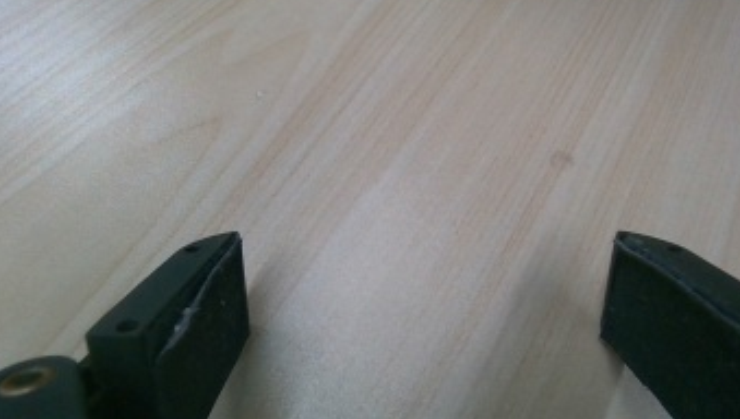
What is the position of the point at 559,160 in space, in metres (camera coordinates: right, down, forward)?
(0.051, -0.013, 0.126)

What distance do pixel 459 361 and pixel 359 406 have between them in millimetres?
23

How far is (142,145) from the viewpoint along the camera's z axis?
0.431 ft

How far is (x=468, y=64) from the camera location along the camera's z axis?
0.476 feet

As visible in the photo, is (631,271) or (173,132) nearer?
(631,271)

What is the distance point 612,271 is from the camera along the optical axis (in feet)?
0.27

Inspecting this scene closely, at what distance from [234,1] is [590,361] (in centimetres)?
15.2

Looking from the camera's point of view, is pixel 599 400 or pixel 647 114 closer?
pixel 599 400

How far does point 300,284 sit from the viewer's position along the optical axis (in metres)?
0.11

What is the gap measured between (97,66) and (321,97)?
0.07 m

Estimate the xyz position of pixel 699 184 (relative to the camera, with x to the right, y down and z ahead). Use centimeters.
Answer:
(8.6, -0.7, 12.1)

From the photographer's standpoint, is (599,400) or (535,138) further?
(535,138)

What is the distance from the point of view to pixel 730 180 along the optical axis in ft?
0.40

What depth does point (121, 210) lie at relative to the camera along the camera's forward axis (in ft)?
0.40

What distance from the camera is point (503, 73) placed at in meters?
0.14

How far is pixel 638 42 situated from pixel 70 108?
0.17 m

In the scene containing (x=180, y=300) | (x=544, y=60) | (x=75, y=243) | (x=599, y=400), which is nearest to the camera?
(x=180, y=300)

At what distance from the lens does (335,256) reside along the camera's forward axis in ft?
0.37

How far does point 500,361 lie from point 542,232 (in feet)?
0.11

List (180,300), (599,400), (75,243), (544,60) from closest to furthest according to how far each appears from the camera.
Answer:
(180,300) < (599,400) < (75,243) < (544,60)

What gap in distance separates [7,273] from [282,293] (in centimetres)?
6.6

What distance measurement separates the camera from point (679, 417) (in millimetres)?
67

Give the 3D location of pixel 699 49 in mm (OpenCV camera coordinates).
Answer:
(104, -50, 148)
